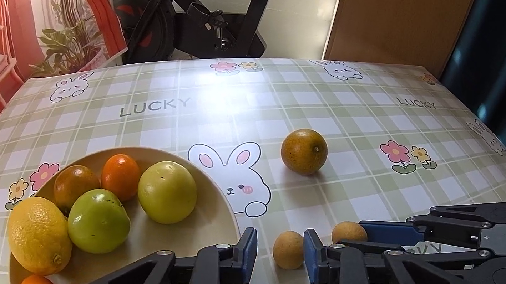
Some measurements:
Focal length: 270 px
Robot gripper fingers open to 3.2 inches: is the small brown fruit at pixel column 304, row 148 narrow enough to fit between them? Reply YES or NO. YES.
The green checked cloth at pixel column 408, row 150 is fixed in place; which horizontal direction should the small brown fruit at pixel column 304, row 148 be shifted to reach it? Right.
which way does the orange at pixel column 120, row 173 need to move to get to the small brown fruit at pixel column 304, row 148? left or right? Right.
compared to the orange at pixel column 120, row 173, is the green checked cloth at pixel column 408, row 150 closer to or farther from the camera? Farther.
